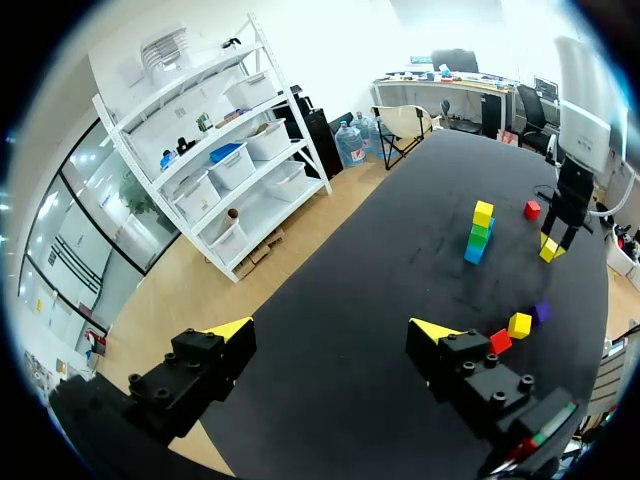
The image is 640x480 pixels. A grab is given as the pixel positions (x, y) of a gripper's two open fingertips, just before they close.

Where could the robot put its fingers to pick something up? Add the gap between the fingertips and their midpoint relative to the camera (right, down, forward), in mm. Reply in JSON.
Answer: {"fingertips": [[465, 223], [493, 231]], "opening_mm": 53, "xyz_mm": [253, -28, 288]}

